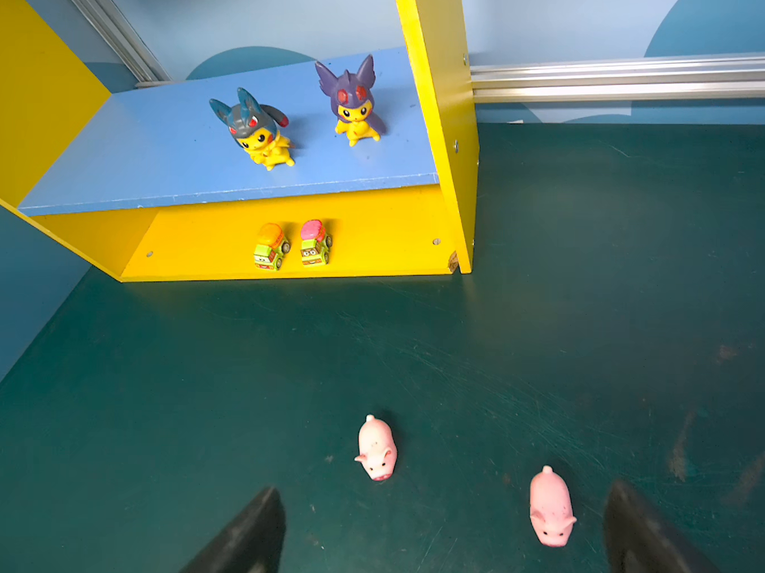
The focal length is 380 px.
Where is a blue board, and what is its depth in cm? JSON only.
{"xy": [154, 154], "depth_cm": 43.4}
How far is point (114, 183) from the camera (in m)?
0.419
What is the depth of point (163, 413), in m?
0.428
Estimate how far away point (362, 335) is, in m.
0.428
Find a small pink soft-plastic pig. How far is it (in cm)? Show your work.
Pixel: (553, 518)
Edges: (530, 512), (570, 501)
Size in the image = sqrt((570 - 530)^2 + (512 - 501)^2) = 41 px
True size ≈ 3.2 cm
Depth = focal length * true size / size in the image = 380 * 3.2 / 41 = 29.7 cm
